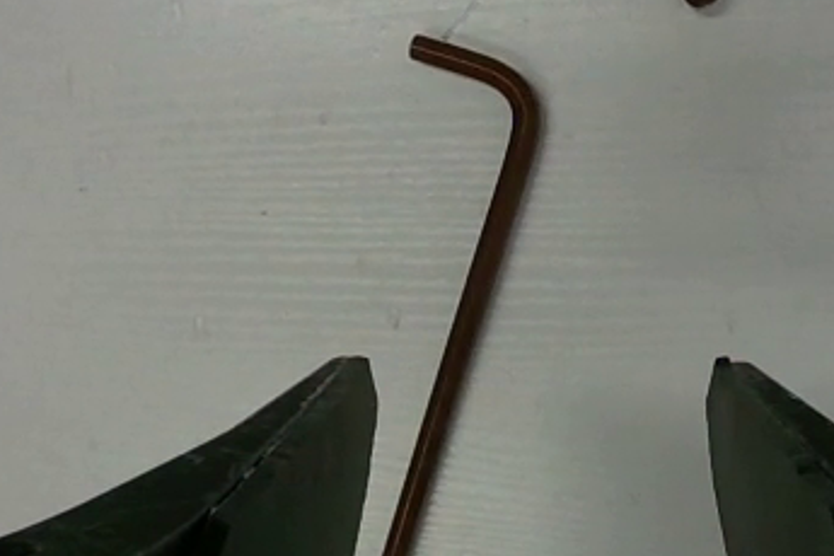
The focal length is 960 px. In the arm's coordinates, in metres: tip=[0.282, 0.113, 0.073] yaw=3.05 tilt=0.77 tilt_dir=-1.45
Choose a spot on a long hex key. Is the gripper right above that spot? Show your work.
Long hex key: at (443, 56)
Where the gripper would land: (604, 304)
Offset right in the image ≈ -0.035 m
Offset up in the image ≈ 0.056 m
Image right, in the arm's axes = (cos(yaw), sin(yaw)) = (cos(3.05), sin(3.05)) = (-0.996, 0.091)
Image up, in the arm's axes = (-sin(yaw), cos(yaw)) = (-0.091, -0.996)
Move = offset right * image right + offset up * image up = -0.035 * (-0.996, 0.091) + 0.056 * (-0.091, -0.996) = (0.030, -0.059) m
New position = tip + move = (0.282, 0.113) + (0.030, -0.059) = (0.312, 0.054) m
Distance to move = sqrt(0.030^2 + (-0.059)^2) = 0.066 m
Lined up (within 0.02 m)? 0.066 >= 0.02, so no
